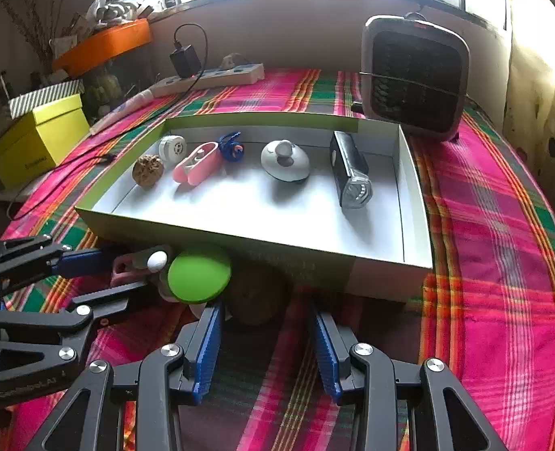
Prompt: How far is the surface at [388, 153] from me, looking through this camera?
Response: 208 mm

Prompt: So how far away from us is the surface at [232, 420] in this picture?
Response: 89 mm

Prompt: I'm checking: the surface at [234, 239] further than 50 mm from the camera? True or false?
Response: true

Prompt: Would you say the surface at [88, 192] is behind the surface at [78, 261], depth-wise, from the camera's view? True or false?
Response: true

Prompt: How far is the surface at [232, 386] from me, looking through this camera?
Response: 102 mm

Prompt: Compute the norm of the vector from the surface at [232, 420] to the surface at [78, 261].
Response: 133 mm

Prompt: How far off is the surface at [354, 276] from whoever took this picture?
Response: 113 mm

